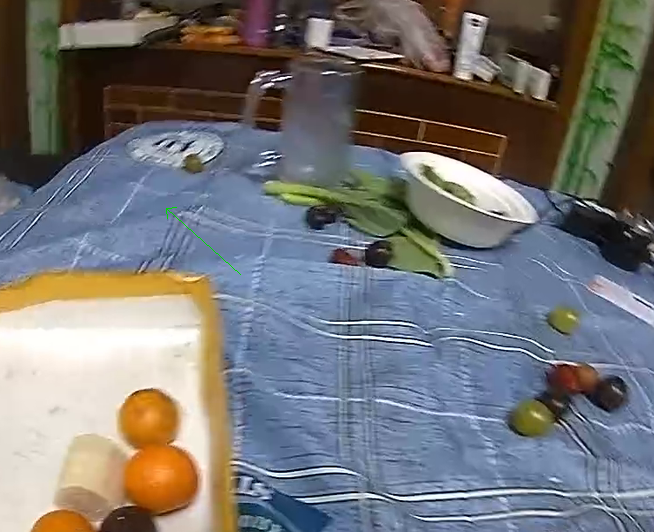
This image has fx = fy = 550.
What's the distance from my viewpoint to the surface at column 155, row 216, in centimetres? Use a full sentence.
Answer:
As far as I can tell, the surface at column 155, row 216 is 49.9 cm from the camera.
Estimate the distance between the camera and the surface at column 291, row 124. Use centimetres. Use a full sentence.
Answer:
The estimated depth of the surface at column 291, row 124 from the camera is 57.5 cm.
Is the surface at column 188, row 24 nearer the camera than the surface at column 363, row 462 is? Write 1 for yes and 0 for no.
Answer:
0
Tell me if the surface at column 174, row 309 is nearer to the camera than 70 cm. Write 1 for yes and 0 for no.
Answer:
1
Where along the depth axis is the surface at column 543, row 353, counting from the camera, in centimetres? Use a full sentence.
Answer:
The depth of the surface at column 543, row 353 is 40.1 cm.
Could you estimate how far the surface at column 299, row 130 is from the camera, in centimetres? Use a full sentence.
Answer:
From the lens, the surface at column 299, row 130 is about 57.3 cm away.
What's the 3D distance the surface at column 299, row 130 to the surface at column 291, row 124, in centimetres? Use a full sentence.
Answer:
Measured in 3D, the distance from the surface at column 299, row 130 to the surface at column 291, row 124 is 1.2 cm.
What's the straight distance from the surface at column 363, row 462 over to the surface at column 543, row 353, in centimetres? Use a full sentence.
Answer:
Between the surface at column 363, row 462 and the surface at column 543, row 353, the distance is 19.8 cm.
